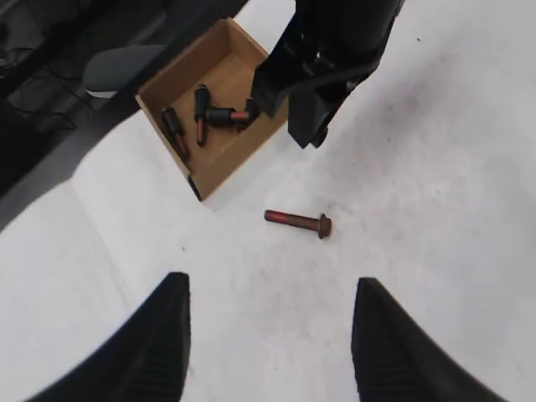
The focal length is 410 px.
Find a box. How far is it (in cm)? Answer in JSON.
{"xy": [219, 172], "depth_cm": 41.1}
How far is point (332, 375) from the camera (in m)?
0.31
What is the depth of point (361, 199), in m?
0.38
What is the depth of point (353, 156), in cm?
41.1
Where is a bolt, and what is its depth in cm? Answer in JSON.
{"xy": [297, 222], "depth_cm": 37.8}
